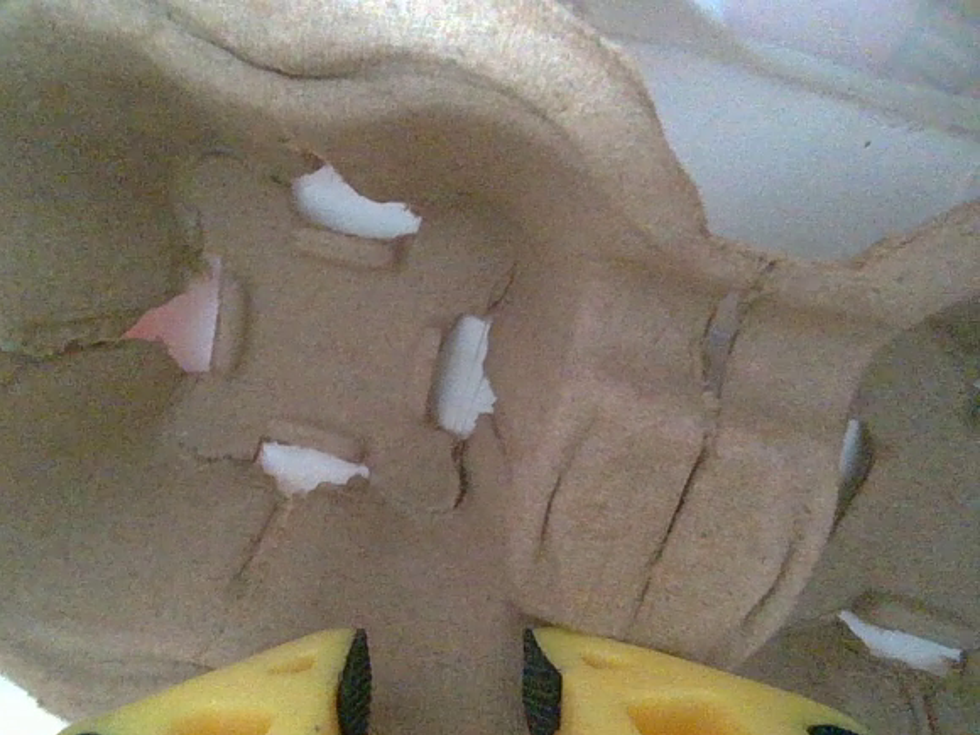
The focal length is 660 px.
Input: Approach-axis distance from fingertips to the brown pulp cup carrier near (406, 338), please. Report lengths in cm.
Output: 4.1 cm
